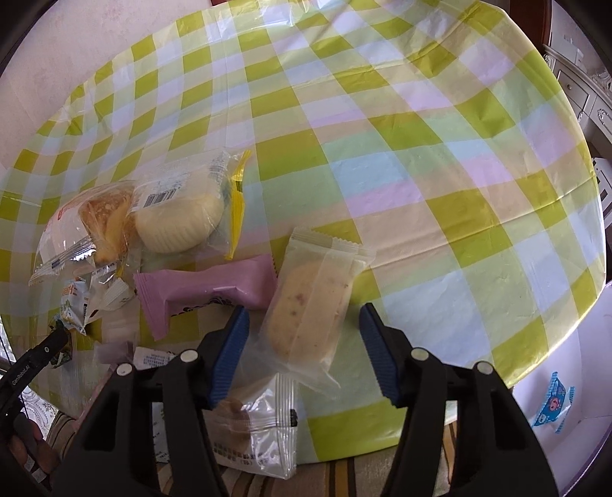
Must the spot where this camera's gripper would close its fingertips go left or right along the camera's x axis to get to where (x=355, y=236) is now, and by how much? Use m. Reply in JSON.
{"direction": "right", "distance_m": 0.031}

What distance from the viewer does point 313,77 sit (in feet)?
0.820

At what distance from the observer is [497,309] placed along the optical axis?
0.108 metres

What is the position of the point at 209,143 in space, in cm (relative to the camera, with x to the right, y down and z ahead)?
(-10.4, -11.8, 22.3)

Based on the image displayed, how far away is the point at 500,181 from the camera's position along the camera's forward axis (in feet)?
0.485

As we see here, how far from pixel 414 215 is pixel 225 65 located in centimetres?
39.2

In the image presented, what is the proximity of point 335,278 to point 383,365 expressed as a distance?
52 millimetres

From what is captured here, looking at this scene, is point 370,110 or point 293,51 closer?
point 370,110

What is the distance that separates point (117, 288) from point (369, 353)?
156mm

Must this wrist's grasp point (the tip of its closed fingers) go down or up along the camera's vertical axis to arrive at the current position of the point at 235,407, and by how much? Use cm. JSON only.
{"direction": "down", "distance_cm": 3.8}

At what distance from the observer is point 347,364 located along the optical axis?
0.372 ft

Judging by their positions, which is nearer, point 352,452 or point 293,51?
point 352,452

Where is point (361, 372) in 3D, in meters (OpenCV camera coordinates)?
(0.030, 0.064, 0.110)

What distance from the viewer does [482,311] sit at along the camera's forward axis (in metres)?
0.110

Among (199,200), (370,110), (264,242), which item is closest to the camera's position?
(199,200)

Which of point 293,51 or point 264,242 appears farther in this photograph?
point 293,51

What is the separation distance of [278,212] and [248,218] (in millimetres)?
22

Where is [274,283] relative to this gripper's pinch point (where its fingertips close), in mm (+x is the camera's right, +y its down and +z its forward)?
(-19, -18, 8)

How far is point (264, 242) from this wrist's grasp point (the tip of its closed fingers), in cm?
5.7

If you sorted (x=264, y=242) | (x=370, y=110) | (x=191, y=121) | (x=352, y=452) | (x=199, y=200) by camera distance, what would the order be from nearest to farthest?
(x=352, y=452)
(x=199, y=200)
(x=264, y=242)
(x=370, y=110)
(x=191, y=121)

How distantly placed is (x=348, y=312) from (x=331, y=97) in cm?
23.2

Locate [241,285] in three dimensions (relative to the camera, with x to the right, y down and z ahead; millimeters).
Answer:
(-34, 18, 122)

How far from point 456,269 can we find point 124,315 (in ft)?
0.804

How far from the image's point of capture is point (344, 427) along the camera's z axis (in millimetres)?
98

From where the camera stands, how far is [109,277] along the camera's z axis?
0.131m

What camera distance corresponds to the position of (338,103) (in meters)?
0.219

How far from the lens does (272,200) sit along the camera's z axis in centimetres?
16.9
